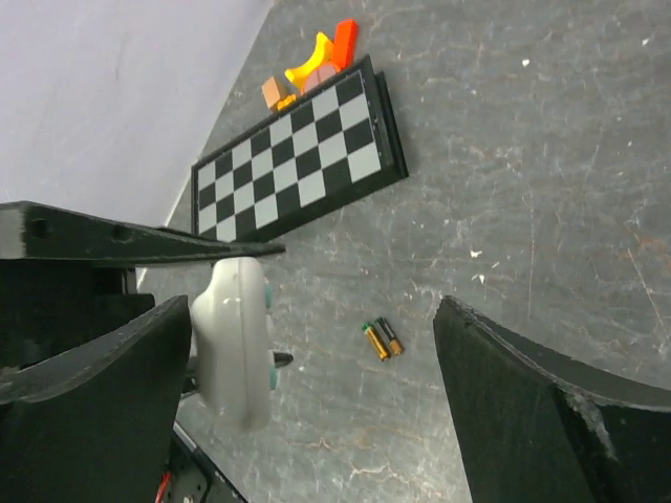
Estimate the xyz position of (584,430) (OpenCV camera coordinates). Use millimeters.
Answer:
(37, 27, 68)

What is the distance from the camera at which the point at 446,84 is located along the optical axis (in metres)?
0.509

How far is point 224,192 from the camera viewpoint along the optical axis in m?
0.617

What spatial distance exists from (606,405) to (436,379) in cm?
37.5

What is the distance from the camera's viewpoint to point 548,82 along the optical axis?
0.443 m

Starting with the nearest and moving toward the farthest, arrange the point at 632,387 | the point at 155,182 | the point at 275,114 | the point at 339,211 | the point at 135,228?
the point at 632,387 < the point at 135,228 < the point at 339,211 < the point at 275,114 < the point at 155,182

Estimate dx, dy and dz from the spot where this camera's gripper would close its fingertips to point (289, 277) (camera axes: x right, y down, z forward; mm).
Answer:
(-49, 15, 411)

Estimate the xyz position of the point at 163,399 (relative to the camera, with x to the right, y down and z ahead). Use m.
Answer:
(-0.046, 0.040, 0.119)

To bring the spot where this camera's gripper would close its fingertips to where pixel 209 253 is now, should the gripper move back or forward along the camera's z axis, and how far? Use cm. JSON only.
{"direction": "forward", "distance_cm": 6.2}

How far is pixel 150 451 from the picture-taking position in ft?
0.362

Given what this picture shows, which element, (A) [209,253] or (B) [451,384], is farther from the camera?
(A) [209,253]

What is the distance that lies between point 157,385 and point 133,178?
724mm

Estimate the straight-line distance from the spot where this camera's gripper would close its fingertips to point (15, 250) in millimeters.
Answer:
110

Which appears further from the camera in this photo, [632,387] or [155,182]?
[155,182]

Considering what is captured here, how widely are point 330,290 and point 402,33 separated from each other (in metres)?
0.334

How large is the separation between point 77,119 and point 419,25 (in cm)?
51.1

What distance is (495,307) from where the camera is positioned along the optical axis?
1.349 feet

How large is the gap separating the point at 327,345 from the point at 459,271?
0.164m

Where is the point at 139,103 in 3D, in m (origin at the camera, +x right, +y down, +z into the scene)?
(-0.319, -0.241, 0.723)

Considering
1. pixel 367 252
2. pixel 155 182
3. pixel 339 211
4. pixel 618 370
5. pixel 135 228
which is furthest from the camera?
pixel 155 182

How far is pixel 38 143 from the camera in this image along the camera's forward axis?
637mm

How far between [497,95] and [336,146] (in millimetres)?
178

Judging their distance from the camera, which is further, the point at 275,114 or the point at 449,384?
the point at 275,114

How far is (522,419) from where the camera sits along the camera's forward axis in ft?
0.289

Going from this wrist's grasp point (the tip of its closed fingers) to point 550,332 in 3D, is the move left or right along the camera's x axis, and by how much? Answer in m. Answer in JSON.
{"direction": "right", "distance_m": 0.186}

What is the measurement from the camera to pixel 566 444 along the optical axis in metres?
0.073

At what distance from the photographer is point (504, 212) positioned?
431 mm
